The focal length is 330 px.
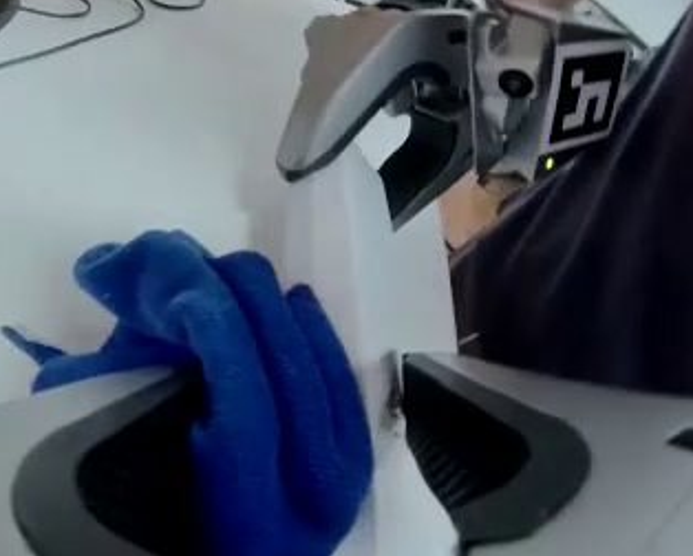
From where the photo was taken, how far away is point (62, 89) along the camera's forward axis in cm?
17.3

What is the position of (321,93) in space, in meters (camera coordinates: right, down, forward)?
(-0.009, -0.075, 0.122)

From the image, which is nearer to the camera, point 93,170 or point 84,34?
point 93,170

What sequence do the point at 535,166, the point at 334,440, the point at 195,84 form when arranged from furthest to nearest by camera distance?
the point at 195,84 → the point at 535,166 → the point at 334,440

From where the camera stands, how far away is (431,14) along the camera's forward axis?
111mm

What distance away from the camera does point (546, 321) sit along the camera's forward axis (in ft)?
0.72

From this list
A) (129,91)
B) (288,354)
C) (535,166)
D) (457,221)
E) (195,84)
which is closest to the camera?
(288,354)

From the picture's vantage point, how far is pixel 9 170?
133 millimetres

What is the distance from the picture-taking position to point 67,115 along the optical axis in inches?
6.53

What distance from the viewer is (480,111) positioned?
159mm

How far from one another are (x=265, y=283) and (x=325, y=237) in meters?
0.03

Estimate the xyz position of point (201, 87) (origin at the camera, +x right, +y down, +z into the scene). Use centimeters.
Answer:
(-12.3, -16.0, 23.5)

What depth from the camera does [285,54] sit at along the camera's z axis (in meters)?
0.31

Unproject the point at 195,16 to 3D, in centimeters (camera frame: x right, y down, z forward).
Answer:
(-18.0, -31.1, 29.3)

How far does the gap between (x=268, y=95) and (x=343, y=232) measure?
0.21 meters

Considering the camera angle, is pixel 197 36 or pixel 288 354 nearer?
pixel 288 354

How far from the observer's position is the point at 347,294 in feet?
0.36

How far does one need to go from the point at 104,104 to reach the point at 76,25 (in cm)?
16.0

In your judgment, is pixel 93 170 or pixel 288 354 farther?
pixel 93 170

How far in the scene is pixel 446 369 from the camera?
0.279 ft

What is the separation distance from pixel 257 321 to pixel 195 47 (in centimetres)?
31.6

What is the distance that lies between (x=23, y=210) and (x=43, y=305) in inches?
2.43
